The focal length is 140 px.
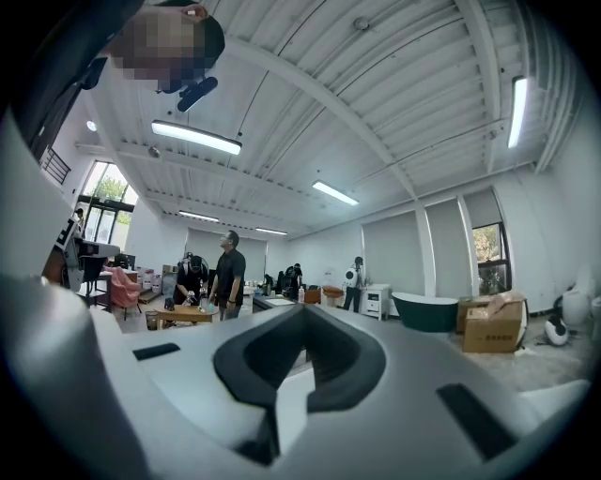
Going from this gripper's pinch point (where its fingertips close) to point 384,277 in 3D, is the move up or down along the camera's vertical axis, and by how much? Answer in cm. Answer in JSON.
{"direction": "down", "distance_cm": 92.6}

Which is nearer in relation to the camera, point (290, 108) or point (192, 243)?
point (290, 108)

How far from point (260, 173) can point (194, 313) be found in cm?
252.7

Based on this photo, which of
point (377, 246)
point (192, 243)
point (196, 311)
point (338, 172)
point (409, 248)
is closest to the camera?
point (196, 311)

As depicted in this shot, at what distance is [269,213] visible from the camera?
4225 mm

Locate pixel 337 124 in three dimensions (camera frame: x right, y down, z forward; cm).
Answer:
(39.7, -141.2, 145.9)

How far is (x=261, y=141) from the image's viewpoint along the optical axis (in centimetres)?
171.5

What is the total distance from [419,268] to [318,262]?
3.124 metres

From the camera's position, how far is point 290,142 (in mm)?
1773

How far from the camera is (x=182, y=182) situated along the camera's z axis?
96.77 inches

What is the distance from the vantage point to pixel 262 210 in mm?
4032

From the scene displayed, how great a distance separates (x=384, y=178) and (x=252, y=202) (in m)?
3.110

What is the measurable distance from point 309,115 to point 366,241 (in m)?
3.360

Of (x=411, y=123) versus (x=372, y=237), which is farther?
(x=372, y=237)

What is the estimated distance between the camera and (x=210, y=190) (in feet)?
9.521

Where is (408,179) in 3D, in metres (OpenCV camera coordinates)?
(1.995, -1.148, 2.307)

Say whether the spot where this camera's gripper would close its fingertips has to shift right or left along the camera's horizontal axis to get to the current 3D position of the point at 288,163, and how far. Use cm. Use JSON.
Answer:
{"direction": "left", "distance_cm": 26.7}

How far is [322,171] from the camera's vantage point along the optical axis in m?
2.360

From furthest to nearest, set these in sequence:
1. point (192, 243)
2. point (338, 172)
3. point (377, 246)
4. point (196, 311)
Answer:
point (192, 243) > point (377, 246) > point (338, 172) > point (196, 311)

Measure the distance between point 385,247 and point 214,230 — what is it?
5.843 m

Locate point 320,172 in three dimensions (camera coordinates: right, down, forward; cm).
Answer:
(27.4, -117.7, 241.6)

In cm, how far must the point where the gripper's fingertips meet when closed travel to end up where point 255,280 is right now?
626.0

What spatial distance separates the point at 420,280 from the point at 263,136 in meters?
3.998

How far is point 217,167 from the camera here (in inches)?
81.11

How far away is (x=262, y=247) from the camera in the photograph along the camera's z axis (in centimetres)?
612.3

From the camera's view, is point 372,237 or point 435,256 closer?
point 435,256

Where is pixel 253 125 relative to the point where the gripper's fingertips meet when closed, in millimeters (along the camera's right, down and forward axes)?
(-650, -1479, 1346)
